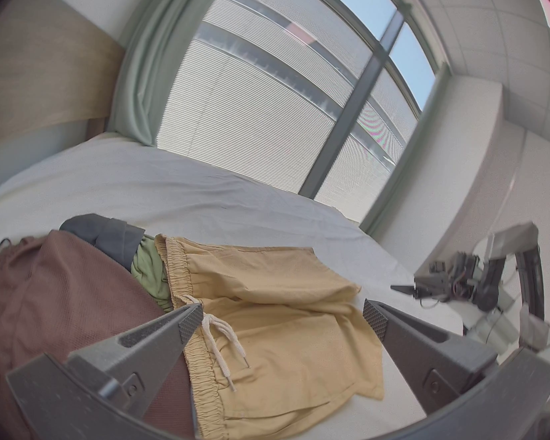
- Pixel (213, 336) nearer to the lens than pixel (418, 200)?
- yep
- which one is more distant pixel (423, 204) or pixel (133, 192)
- pixel (423, 204)
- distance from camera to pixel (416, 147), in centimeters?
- 156 cm
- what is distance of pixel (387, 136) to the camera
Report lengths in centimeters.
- 155 cm
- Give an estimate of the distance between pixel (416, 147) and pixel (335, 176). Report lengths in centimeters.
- 117 cm
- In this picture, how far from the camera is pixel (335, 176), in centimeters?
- 158 cm
